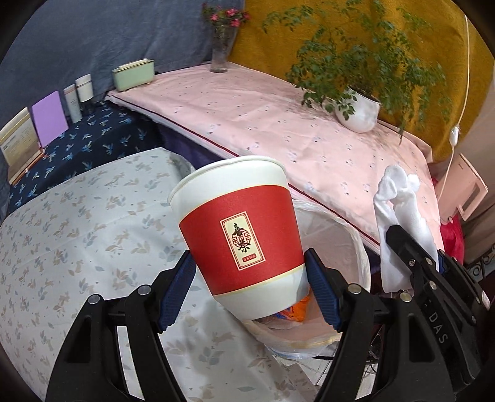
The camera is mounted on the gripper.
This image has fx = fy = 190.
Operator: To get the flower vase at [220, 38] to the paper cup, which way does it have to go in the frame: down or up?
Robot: Down.
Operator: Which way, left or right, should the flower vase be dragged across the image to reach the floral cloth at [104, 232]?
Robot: Left.
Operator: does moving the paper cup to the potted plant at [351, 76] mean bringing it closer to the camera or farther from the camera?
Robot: Farther.
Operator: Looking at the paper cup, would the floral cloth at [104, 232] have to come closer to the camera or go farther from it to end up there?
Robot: Closer.
